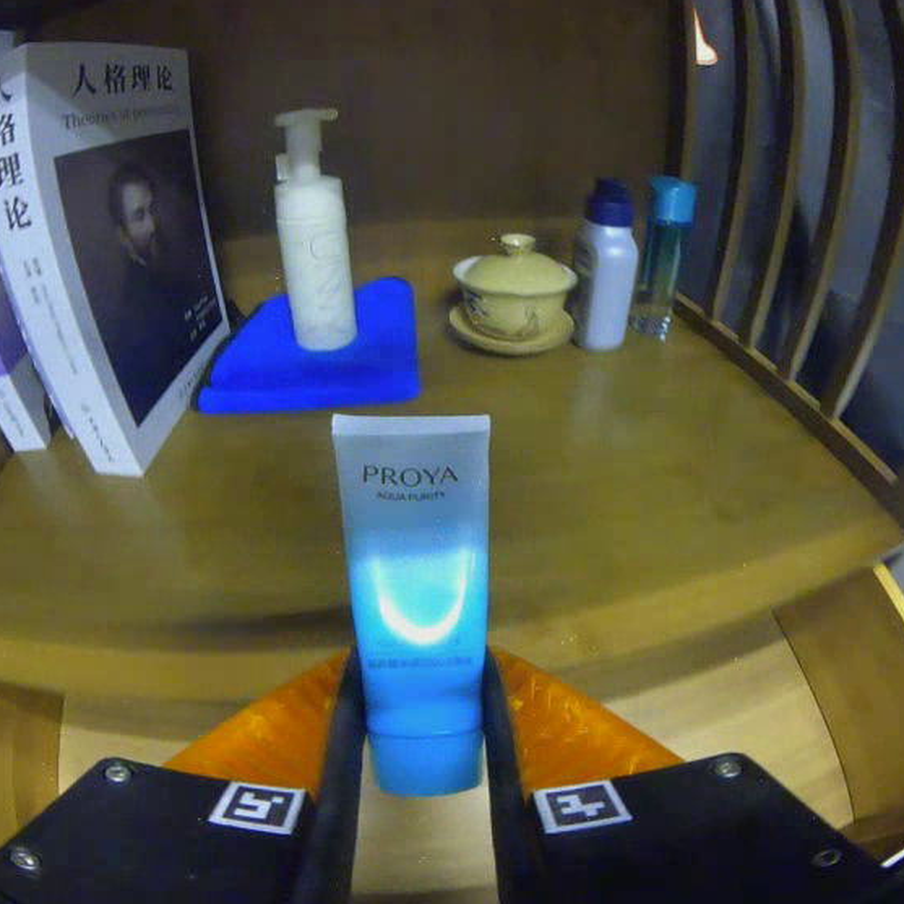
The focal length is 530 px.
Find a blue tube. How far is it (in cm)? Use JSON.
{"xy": [414, 589], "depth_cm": 11.7}
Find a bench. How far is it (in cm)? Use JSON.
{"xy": [666, 508], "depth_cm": 24.2}
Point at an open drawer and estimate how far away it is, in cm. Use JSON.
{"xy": [778, 703], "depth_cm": 23.9}
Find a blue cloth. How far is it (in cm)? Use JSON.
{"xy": [327, 370], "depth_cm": 31.7}
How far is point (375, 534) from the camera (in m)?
0.115
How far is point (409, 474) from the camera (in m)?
0.115
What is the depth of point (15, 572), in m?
0.204
